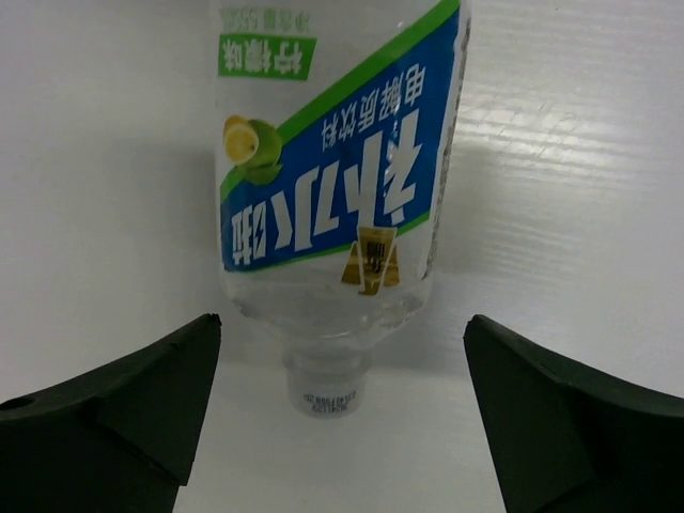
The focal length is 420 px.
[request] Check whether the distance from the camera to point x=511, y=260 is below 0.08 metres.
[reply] no
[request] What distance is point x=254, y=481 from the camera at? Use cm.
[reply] About 22.3 centimetres from the camera.
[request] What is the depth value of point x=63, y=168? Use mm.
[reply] 172 millimetres, roughly.
